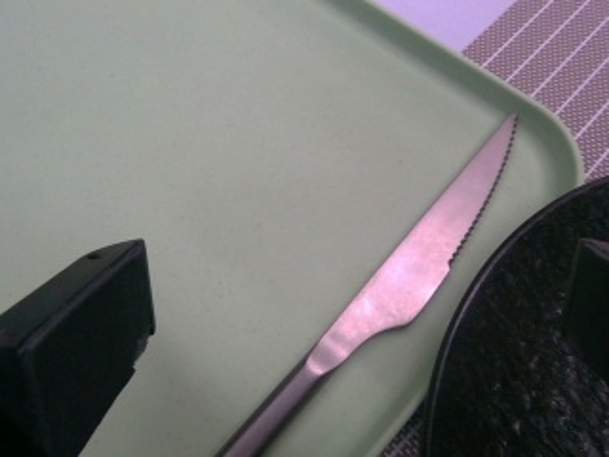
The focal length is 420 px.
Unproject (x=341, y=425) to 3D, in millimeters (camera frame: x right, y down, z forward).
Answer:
(12, 66, 138)

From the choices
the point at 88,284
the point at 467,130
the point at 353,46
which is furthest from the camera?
the point at 353,46

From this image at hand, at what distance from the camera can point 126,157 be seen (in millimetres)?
183

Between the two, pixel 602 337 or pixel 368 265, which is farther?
pixel 368 265

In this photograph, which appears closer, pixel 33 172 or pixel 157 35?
pixel 33 172

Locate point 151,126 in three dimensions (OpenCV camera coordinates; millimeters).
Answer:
(-68, -46, 187)

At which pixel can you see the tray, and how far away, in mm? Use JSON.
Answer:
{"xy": [153, 124], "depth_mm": 187}

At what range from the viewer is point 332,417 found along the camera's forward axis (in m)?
0.14

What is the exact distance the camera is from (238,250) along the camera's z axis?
16.3 centimetres

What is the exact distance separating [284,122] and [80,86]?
0.10m

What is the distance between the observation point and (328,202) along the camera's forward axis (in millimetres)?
166

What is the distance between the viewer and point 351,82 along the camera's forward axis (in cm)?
18.5

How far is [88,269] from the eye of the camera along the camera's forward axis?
7.7 centimetres

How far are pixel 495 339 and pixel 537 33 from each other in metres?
0.15

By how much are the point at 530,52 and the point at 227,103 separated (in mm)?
140

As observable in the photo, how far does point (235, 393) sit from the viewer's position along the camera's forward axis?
144 mm

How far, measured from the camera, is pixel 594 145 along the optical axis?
16.5cm

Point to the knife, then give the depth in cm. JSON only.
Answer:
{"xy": [410, 277], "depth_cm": 15.0}

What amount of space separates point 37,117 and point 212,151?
0.09 m
